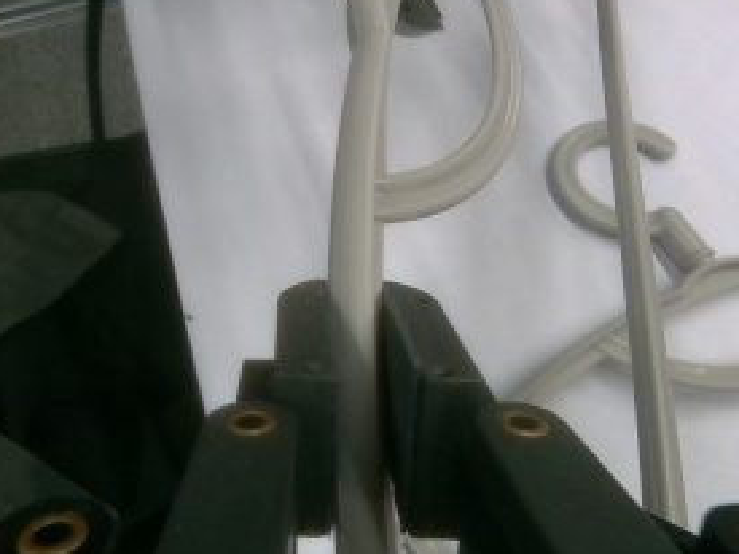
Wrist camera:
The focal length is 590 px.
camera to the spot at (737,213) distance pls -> 27.5 cm.
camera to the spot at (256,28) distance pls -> 30.2 cm.
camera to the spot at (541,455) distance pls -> 6.8 cm.
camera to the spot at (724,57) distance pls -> 31.8 cm.
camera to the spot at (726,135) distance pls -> 29.4 cm.
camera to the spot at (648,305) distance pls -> 24.4 cm.
